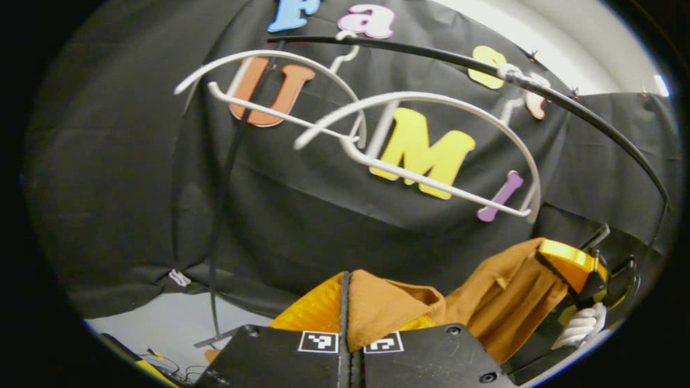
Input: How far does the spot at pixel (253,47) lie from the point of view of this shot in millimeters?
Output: 634
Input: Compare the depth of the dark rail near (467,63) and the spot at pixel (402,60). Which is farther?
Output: spot at pixel (402,60)
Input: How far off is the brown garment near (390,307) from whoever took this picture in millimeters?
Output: 91
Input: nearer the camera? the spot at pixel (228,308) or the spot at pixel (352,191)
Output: spot at pixel (352,191)
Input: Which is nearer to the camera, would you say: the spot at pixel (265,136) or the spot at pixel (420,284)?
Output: spot at pixel (265,136)
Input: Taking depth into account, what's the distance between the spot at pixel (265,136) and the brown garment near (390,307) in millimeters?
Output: 753
